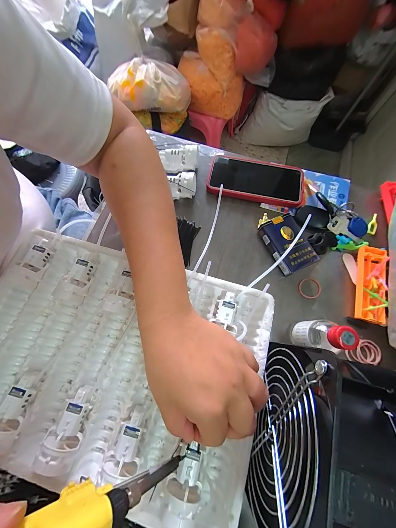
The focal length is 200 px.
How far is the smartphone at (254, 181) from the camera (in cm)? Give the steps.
Opposite edges: (208, 173), (303, 189)
Actual size across the view: about 16.6 cm
Size in the image = sqrt((303 - 208)^2 + (189 - 173)^2) = 96 px
Distance = focal length * actual size / size in the image = 200 * 16.6 / 96 = 34.6 cm
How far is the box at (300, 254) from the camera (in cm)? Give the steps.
Opposite edges: (271, 218), (302, 269)
Actual size across the view: about 9.0 cm
Size in the image = sqrt((302 - 271)^2 + (269 - 218)^2) = 60 px
Distance = focal length * actual size / size in the image = 200 * 9.0 / 60 = 30.0 cm
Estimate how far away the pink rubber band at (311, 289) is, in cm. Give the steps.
Opposite edges: (297, 288), (321, 288)
Actual size across the view: about 3.5 cm
Size in the image = 321 - 297 = 24 px
Distance = focal length * actual size / size in the image = 200 * 3.5 / 24 = 29.2 cm
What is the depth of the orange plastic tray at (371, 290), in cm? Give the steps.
Opposite edges: (373, 247), (369, 322)
Actual size across the view: about 11.0 cm
Size in the image = sqrt((373 - 369)^2 + (322 - 247)^2) = 75 px
Distance = focal length * actual size / size in the image = 200 * 11.0 / 75 = 29.3 cm
